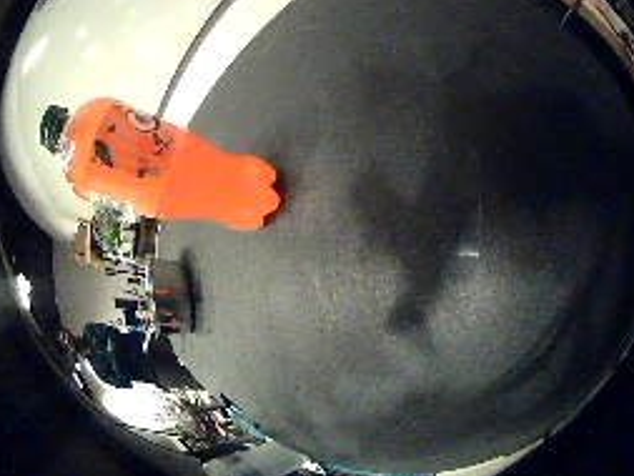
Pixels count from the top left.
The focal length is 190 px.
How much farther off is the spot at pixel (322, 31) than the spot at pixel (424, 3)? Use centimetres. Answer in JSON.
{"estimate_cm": 9.0}
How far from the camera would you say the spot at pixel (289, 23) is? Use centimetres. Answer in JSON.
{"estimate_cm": 21.8}
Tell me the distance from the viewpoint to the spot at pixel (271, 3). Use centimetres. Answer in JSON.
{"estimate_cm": 23.7}
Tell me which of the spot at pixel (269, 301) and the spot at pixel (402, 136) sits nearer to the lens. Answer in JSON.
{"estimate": "spot at pixel (402, 136)"}
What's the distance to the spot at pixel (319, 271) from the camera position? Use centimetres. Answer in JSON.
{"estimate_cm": 15.6}
